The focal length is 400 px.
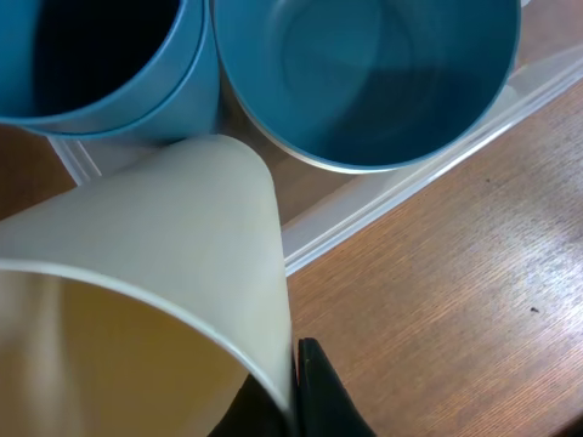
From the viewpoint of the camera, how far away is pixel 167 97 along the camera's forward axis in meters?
0.141

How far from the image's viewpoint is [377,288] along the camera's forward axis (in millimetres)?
317

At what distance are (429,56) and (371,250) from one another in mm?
148

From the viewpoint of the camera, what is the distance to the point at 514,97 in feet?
1.019

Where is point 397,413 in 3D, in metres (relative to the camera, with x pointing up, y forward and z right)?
(-0.161, 0.322, 0.088)

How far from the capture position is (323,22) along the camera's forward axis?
27.5 centimetres

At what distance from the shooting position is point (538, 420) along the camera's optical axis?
325mm

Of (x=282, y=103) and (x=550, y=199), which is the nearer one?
(x=282, y=103)

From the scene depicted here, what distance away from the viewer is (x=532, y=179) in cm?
31.6

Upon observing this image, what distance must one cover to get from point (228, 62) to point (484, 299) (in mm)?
266

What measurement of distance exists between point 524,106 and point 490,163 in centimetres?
5.2

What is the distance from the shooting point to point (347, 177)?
31.1 centimetres

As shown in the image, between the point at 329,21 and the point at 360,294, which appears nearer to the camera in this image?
the point at 329,21

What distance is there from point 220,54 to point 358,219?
16.1 centimetres

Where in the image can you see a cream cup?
(151, 267)

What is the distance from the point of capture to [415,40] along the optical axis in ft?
0.893

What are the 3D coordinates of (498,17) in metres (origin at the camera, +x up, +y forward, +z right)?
(0.116, 0.224, 0.119)
